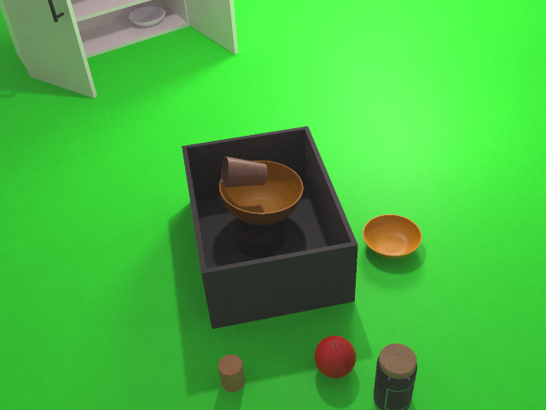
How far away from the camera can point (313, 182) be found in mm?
1485

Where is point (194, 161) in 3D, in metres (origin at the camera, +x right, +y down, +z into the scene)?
(-0.185, -0.103, 1.477)

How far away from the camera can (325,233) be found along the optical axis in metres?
1.447

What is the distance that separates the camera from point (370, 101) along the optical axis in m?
1.853

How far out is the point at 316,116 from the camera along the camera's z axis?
5.935 feet

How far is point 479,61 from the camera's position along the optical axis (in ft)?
6.522

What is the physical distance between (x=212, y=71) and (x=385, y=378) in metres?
1.266

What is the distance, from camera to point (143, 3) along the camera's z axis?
2311 mm

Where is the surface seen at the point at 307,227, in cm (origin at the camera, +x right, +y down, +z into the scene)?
(8.1, 5.3, 147.4)

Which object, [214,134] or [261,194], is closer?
[261,194]

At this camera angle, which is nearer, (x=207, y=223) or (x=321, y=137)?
(x=207, y=223)

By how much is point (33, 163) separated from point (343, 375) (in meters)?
1.050

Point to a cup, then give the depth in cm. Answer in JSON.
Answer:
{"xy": [242, 172], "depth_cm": 136.5}

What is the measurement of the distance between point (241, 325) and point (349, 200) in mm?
444

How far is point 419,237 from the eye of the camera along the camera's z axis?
139.8 centimetres

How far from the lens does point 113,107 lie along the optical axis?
1898 mm

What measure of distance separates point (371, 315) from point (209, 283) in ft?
1.129

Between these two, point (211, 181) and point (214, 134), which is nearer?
point (211, 181)
